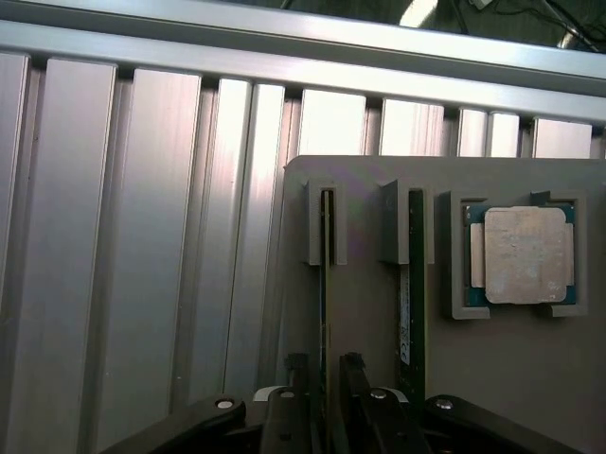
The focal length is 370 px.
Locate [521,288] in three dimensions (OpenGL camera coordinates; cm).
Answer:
(9.8, -2.5, -16.5)

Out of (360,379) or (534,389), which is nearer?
(360,379)

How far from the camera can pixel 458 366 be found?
17.5cm

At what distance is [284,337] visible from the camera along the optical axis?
17.2 centimetres

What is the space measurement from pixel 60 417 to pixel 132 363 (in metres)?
0.04

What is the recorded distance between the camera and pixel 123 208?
6.83 inches

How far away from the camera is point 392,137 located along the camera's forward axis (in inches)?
7.22

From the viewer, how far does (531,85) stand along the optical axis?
19.4 centimetres

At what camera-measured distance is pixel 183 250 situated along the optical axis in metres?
0.17

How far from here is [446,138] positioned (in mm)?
188

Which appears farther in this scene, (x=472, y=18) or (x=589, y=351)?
(x=472, y=18)

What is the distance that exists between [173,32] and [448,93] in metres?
0.14

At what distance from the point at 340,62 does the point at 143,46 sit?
96 mm

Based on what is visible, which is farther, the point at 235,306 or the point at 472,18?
the point at 472,18

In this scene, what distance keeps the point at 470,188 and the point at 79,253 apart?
186 millimetres

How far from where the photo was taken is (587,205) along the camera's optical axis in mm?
183

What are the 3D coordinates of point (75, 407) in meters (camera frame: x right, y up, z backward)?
(-0.104, -0.081, -0.169)
